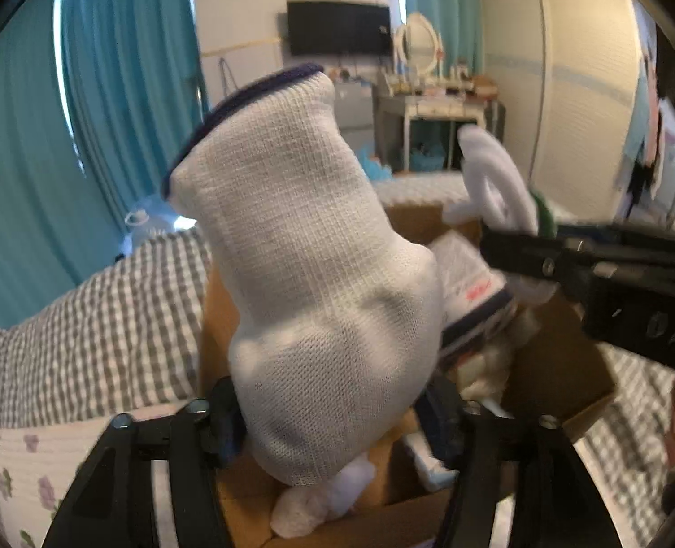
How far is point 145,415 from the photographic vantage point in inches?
7.07

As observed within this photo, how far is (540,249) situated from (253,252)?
3.70 inches

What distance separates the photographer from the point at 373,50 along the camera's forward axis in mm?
1430

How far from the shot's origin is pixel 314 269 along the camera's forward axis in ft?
0.214

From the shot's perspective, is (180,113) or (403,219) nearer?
(403,219)

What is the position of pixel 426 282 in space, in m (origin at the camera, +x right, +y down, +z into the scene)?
(0.025, 0.002, 0.075)

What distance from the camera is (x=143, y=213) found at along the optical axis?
1087mm

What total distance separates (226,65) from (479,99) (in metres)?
1.707

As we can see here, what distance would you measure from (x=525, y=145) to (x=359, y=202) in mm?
2462

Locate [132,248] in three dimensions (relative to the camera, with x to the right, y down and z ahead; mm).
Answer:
(-1020, -138, 1104)

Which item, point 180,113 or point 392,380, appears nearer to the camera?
point 392,380

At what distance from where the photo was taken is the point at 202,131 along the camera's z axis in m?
0.061

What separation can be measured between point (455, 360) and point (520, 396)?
2.57 inches

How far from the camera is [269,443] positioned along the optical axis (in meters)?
0.067

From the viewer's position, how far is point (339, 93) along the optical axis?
4.263 feet

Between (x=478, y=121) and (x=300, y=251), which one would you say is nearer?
(x=300, y=251)

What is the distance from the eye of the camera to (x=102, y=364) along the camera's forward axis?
21.2 centimetres
